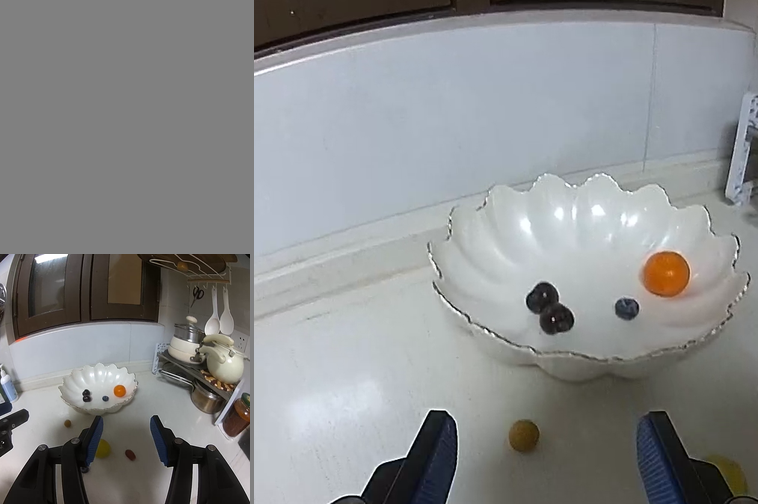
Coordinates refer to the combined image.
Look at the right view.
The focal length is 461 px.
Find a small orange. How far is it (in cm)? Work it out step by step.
Pixel: (666, 274)
Opposite edges: (641, 274), (690, 274)
Size in pixels = 690 - 641 = 49 px
Real size: about 4.7 cm
Distance from the camera = focal length * real size / size in pixels = 461 * 4.7 / 49 = 44.2 cm
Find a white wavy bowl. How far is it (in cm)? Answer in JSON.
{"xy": [478, 239], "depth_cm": 45.6}
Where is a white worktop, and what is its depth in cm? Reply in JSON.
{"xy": [290, 470], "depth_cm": 29.4}
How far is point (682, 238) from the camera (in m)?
0.457
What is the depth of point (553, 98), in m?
0.458
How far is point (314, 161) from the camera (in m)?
0.382
